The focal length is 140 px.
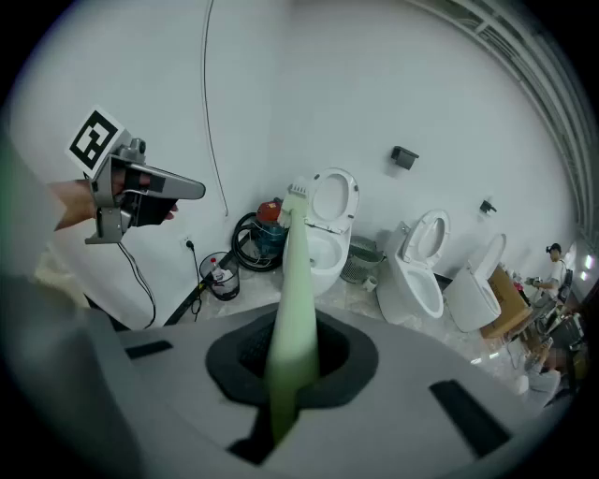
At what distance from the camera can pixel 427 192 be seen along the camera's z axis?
3.138ft

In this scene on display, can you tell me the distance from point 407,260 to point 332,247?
23.44 inches

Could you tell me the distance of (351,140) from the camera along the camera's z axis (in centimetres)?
94.7

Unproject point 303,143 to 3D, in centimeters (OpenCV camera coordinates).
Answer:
(4.1, -77.1, 105.6)

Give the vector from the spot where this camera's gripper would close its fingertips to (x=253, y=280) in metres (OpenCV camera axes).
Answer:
(-0.346, 0.290, 0.931)

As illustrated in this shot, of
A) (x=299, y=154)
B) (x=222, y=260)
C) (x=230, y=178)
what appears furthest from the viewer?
(x=299, y=154)

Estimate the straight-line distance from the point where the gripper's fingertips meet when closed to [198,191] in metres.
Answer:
0.19

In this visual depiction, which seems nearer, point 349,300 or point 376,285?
point 349,300

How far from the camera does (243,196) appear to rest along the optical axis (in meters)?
1.11

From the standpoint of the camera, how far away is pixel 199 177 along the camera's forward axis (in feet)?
2.05

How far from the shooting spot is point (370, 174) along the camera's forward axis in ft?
3.43

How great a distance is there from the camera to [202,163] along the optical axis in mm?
607

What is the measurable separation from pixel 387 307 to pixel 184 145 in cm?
162.4

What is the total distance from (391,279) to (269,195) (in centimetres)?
136.3

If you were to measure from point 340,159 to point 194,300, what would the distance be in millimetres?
1510

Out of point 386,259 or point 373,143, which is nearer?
point 373,143

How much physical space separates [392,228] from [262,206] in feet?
3.98

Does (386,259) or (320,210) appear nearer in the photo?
(320,210)

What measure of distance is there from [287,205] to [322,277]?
53.6cm

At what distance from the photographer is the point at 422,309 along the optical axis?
62.4 centimetres

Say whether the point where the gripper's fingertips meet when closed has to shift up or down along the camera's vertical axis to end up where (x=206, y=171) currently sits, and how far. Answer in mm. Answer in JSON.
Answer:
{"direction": "up", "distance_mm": 405}

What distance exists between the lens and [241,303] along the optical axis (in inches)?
34.30

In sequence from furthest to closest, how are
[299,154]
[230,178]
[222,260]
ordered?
[299,154], [222,260], [230,178]

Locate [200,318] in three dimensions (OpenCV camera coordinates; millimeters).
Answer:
(-615, 519, 707)

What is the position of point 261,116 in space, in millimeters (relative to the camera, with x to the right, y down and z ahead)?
(-295, -950, 906)

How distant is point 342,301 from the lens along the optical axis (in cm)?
102.3

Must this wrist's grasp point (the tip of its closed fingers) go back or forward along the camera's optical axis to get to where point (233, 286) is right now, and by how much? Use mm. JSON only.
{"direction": "forward", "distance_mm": 731}
